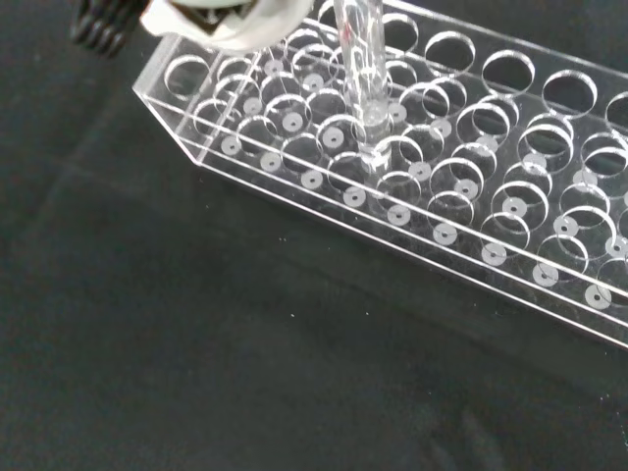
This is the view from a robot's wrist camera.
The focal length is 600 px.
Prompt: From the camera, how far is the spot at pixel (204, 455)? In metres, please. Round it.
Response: 0.27

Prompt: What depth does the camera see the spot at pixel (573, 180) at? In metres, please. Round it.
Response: 0.28

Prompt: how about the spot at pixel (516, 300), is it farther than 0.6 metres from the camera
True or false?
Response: false

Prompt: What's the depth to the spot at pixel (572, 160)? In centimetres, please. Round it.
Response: 28

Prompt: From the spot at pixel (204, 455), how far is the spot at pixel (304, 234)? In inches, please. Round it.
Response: 4

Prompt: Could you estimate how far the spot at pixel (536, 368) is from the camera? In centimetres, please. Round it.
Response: 27

